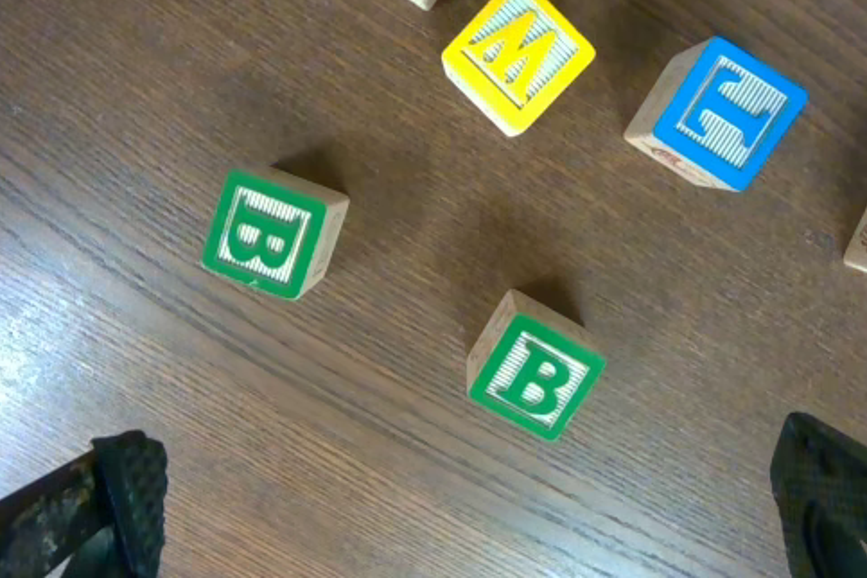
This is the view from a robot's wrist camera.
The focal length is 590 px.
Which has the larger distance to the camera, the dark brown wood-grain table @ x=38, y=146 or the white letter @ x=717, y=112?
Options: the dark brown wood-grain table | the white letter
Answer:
the dark brown wood-grain table
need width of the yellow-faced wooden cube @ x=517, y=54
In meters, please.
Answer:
0.032 m.
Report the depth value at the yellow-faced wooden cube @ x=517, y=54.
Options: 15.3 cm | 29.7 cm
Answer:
15.3 cm
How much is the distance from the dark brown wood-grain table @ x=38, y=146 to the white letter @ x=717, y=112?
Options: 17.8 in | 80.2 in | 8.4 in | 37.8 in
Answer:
8.4 in
